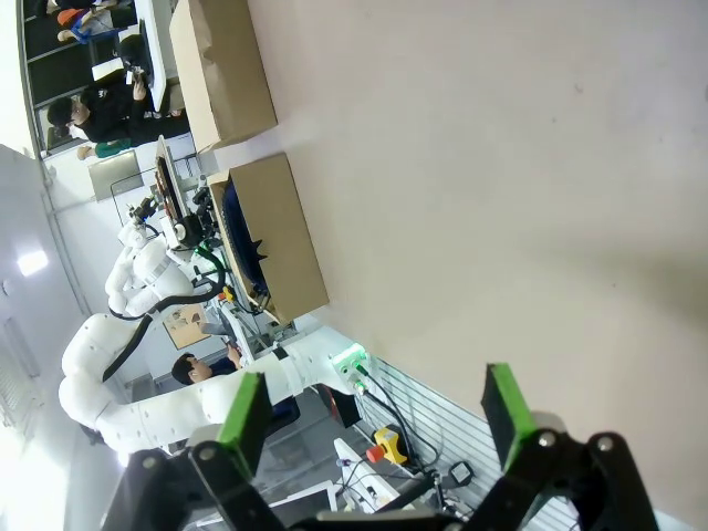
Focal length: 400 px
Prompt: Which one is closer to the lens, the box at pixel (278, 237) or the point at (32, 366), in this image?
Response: box at pixel (278, 237)

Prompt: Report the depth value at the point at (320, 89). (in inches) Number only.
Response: 16

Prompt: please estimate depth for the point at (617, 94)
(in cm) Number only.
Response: 16

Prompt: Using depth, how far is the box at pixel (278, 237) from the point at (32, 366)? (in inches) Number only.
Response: 136

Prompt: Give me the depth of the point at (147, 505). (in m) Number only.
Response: 0.08

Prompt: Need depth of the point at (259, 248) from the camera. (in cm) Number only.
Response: 55

